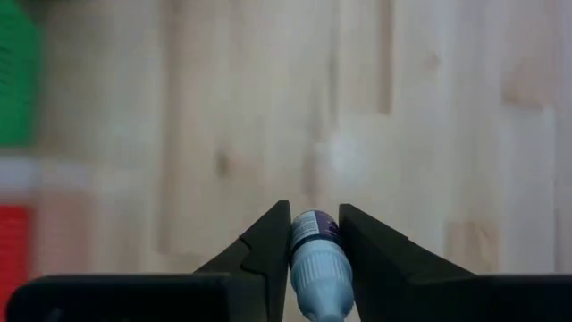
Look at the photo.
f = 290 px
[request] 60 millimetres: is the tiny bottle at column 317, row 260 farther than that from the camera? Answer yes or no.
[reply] yes
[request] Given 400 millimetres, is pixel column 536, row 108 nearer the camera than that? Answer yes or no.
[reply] yes
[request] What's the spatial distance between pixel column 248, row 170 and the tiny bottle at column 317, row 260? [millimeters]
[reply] roughly 148 millimetres
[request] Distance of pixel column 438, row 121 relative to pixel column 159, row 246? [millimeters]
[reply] Best guess: 233 millimetres.
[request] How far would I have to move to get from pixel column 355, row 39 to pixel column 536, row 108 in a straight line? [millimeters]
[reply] About 153 millimetres apart.
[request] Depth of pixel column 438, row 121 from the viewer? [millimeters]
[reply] Pixel column 438, row 121 sits about 223 millimetres away.
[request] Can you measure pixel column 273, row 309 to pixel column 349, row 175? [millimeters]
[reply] approx 160 millimetres
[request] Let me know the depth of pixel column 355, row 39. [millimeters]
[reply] Maybe 223 millimetres.
